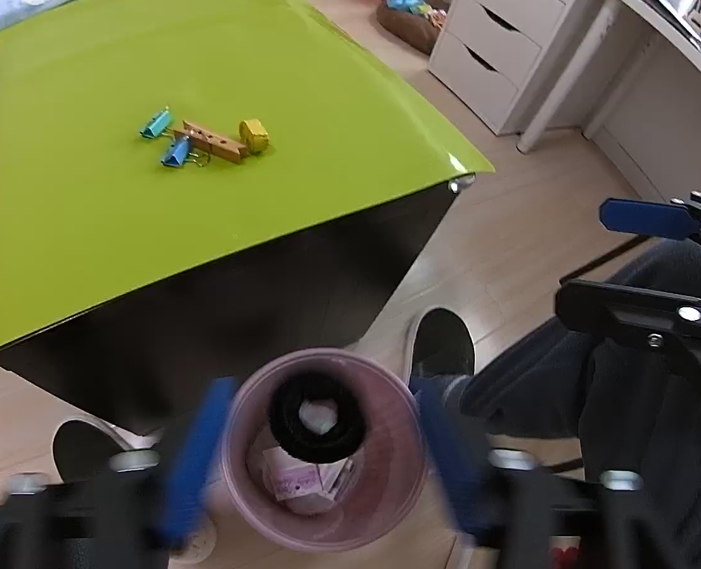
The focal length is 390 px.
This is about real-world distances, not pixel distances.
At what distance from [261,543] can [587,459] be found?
0.438m

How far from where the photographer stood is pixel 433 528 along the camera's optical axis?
20.18 inches

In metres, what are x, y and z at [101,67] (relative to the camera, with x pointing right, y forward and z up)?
(-0.255, 0.299, 0.230)

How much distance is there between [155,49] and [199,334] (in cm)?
30.8

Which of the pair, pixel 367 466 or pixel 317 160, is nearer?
pixel 317 160

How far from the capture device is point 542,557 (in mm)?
47

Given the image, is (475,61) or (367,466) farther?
(475,61)

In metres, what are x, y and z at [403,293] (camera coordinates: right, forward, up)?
(0.096, 0.704, -0.015)

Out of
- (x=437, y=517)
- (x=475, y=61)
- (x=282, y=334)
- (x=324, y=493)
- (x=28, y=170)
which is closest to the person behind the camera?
(x=28, y=170)

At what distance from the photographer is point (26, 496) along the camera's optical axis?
51 millimetres

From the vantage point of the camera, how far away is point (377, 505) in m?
0.395

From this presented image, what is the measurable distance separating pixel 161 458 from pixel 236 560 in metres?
0.508

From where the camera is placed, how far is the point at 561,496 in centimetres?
6.6

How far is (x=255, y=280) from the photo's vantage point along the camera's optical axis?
0.901 feet

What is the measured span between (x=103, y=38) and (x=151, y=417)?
0.480 meters

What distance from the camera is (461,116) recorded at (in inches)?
41.32

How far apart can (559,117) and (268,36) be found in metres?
1.148

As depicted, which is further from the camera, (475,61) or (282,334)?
(475,61)

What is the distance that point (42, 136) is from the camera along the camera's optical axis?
0.242 meters

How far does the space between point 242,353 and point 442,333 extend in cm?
35.2

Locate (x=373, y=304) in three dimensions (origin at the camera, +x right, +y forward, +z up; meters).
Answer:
(0.029, 0.500, -0.026)

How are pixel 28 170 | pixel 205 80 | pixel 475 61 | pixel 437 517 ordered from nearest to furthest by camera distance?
pixel 28 170
pixel 205 80
pixel 437 517
pixel 475 61

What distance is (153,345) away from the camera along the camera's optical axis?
0.274m
